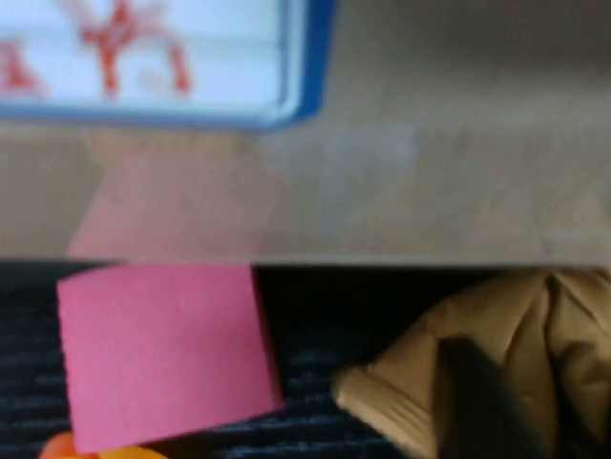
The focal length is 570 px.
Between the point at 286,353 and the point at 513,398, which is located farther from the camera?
the point at 286,353

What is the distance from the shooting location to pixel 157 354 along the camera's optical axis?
0.352 ft

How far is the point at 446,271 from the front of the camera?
14.3 centimetres

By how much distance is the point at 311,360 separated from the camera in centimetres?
14.0

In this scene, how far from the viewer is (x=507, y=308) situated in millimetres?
110

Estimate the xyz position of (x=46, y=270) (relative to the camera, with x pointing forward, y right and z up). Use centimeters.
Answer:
(14.8, -6.5, -0.8)

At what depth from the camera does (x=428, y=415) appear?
0.105 m

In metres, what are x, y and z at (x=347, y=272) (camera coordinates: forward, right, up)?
(0.144, 0.012, -0.009)

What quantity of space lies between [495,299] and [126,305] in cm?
7.1

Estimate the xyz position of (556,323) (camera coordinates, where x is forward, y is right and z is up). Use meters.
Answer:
(0.109, 0.048, -0.016)

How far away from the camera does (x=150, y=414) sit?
0.344ft

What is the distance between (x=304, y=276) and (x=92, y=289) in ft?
0.172

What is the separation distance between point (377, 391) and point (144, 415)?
0.141 ft

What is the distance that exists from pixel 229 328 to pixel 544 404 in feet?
0.199

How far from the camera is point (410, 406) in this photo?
106 millimetres

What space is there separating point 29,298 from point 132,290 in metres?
0.051

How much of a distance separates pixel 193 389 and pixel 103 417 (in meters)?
0.017

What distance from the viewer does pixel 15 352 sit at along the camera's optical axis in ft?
0.468

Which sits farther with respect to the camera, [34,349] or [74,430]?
[34,349]

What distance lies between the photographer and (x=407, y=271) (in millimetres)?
144
